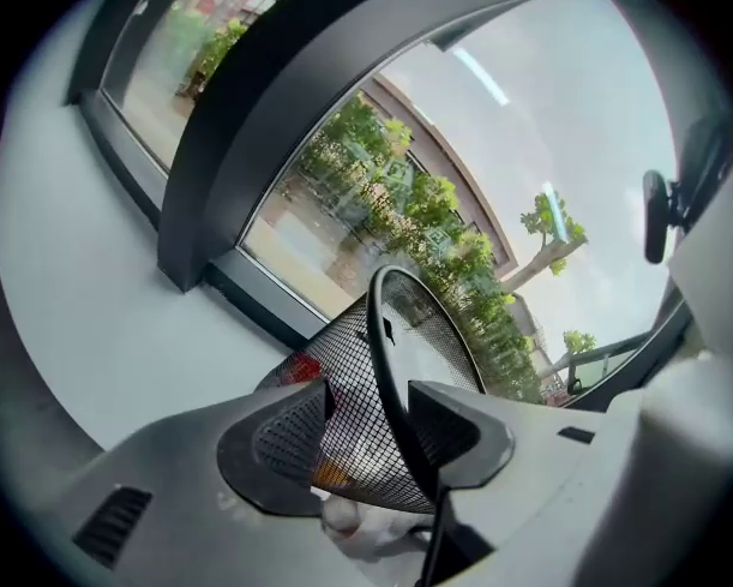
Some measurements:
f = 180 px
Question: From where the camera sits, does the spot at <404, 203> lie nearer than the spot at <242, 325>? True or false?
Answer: false

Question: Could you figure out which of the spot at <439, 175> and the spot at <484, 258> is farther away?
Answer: spot at <484, 258>

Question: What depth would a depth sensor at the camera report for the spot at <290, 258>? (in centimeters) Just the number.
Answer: 32.9

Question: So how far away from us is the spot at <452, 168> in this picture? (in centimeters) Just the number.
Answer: 30.0

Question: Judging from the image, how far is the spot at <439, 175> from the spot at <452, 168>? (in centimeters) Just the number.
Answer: 3.5

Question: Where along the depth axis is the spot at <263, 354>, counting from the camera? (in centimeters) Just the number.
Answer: 24.9

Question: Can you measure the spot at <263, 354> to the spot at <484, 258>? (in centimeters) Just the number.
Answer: 47.9

